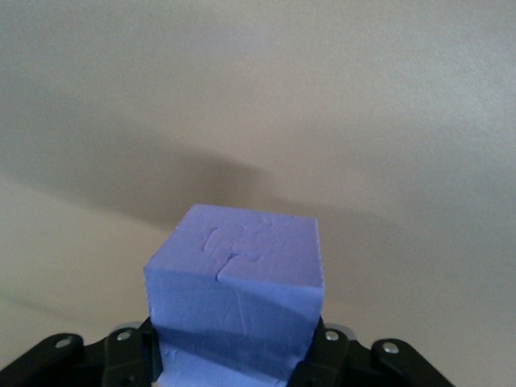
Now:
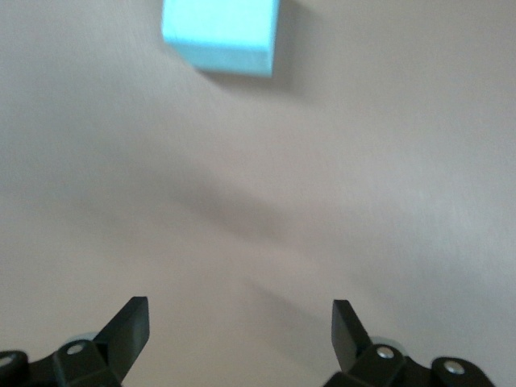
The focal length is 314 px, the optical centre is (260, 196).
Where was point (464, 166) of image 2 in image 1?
out of view
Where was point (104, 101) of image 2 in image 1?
out of view
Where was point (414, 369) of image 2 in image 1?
on the gripper
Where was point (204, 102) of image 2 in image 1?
out of view
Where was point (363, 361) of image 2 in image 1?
on the gripper
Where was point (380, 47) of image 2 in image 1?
out of view
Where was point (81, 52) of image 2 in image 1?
out of view
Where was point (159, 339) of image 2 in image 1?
[107, 111]
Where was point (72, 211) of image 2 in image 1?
out of view
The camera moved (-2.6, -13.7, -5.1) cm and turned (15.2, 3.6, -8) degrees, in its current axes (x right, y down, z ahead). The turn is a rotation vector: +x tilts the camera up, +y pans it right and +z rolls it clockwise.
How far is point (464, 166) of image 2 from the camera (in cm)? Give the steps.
Match in image 1: out of view, so can't triangulate
Depth ~ 22.5 cm
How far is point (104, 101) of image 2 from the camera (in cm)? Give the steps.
Match in image 1: out of view, so can't triangulate
Depth ~ 23.6 cm
